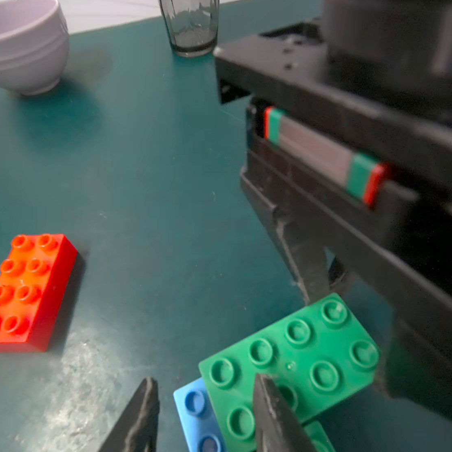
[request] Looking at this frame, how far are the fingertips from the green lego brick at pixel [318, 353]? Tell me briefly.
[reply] Something like 5.2 centimetres.
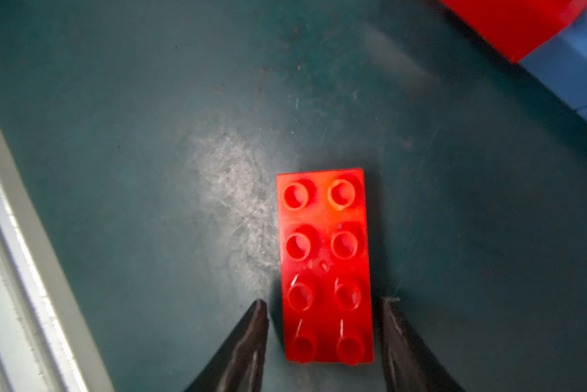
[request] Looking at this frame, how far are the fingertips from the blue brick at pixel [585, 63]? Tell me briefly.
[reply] Something like 12.6 centimetres.
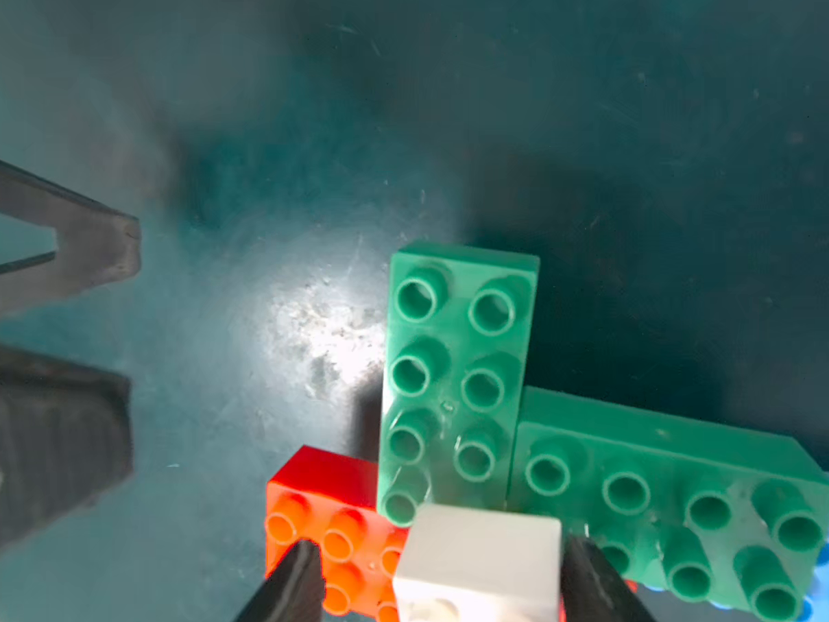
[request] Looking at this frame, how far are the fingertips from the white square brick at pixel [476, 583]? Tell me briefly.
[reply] Something like 1.1 centimetres.
